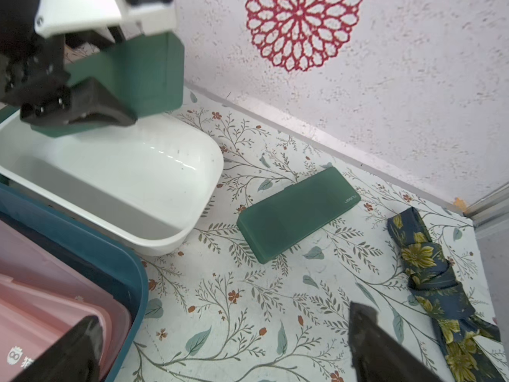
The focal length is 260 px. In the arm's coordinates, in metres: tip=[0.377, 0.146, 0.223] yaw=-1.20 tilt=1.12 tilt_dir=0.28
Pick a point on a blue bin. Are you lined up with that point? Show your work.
Blue bin: at (135, 279)
Where the gripper would land if lowered straight down: (185, 370)
Gap right in the picture ≈ -0.059 m
Gap up in the picture ≈ 0.065 m
Picture right, in the arm's axes = (cos(yaw), sin(yaw)) = (cos(-1.20), sin(-1.20)) = (0.362, -0.932)
Picture up, in the arm's axes = (-sin(yaw), cos(yaw)) = (0.932, 0.362)
Move = gap right · picture right + gap up · picture up = -0.059 · (0.362, -0.932) + 0.065 · (0.932, 0.362) = (0.039, 0.079) m
New position = tip + move = (0.377, 0.146) + (0.039, 0.079) = (0.416, 0.225) m
Length of the move = √(0.039² + 0.079²) = 0.088 m
Lined up (within 0.02 m)? 0.088 ≥ 0.02, so no
